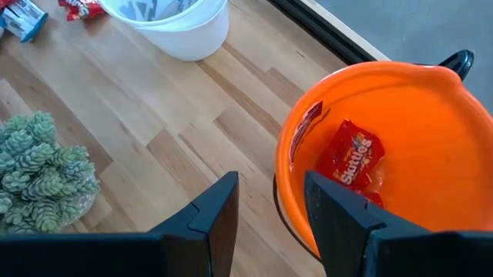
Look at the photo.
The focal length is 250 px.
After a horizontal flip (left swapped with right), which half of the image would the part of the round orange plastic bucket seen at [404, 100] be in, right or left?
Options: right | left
left
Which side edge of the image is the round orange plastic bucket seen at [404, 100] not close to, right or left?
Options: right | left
left
